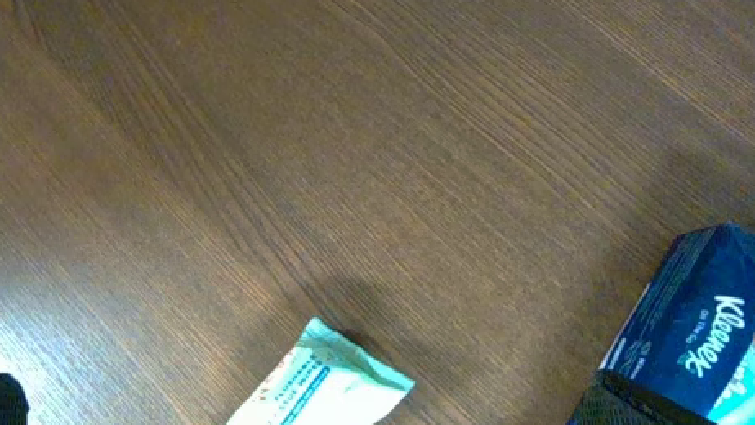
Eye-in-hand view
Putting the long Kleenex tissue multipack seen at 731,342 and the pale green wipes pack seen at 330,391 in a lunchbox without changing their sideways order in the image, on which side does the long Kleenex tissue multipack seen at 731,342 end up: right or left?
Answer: Right.
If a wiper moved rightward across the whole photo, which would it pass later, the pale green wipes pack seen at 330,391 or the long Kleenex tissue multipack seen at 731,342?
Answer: The long Kleenex tissue multipack.
